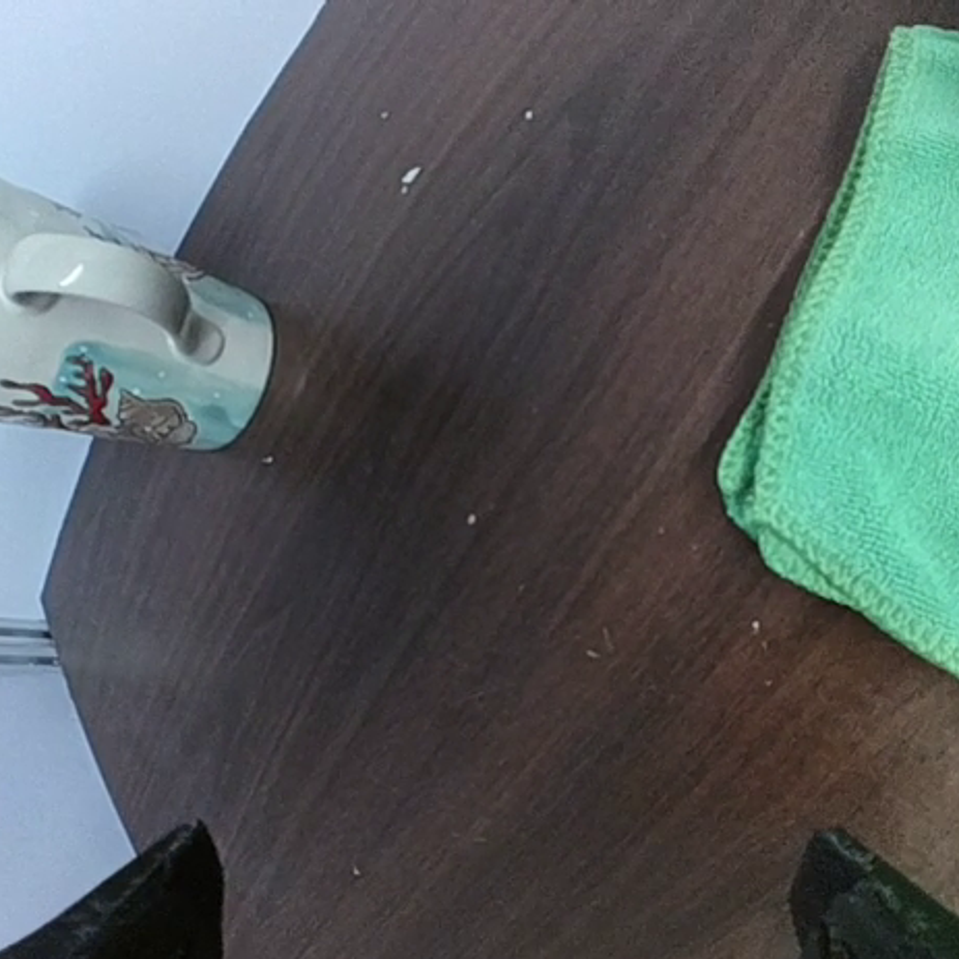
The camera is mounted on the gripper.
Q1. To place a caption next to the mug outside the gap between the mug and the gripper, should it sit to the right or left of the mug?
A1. left

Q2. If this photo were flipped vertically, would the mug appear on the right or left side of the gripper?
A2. left

